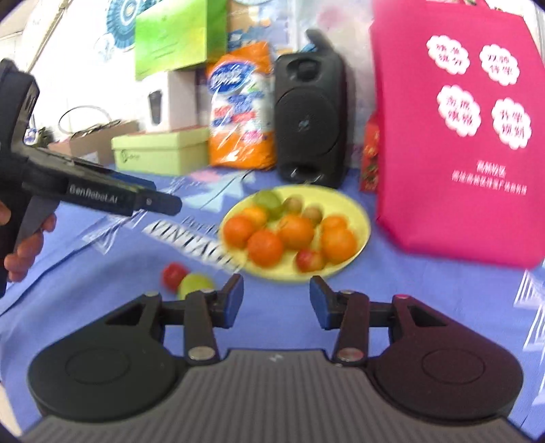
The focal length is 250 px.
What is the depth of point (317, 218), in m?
0.316
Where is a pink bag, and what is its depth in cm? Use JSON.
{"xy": [460, 74], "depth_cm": 23.3}
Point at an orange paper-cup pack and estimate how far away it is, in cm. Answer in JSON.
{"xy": [241, 142], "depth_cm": 47.9}
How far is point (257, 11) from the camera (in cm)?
41.1
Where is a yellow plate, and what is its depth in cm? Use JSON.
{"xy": [333, 202], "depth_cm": 34.8}
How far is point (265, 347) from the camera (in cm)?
18.4
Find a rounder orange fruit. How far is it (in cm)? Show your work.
Location: (265, 246)
Endpoints: (249, 238), (281, 259)
Apparent size = √((281 − 249)² + (259 − 238)²) = 38 px
Physical size ≈ 3.9 cm
Depth = focal length × physical size / apparent size = 250 × 3.9 / 38 = 25.7 cm
